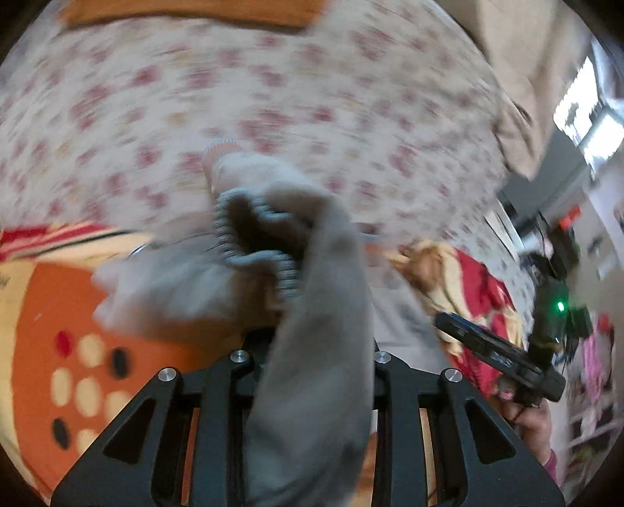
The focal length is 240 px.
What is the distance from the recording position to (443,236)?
49.6cm

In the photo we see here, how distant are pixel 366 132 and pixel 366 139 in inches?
0.52

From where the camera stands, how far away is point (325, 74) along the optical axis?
26.7 cm

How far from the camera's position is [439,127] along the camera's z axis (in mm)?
384

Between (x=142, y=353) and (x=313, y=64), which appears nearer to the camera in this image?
(x=142, y=353)

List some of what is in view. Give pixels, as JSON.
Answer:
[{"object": "grey garment", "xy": [312, 312]}]

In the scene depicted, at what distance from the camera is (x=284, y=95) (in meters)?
0.266

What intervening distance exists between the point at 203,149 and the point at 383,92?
291 mm

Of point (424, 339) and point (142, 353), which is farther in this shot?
point (424, 339)

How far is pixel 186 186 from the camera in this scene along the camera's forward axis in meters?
0.260

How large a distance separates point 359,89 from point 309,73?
0.086 m

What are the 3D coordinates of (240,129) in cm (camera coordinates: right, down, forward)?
(-8.6, -15.7, 26.2)

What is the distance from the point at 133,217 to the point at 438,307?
52.6 centimetres

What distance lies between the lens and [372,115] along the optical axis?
332 mm

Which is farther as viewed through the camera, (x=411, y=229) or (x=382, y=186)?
(x=411, y=229)

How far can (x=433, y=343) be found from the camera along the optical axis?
11.81 inches

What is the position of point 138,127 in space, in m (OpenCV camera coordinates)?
(-0.206, -0.154, 0.205)

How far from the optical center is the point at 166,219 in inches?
10.49
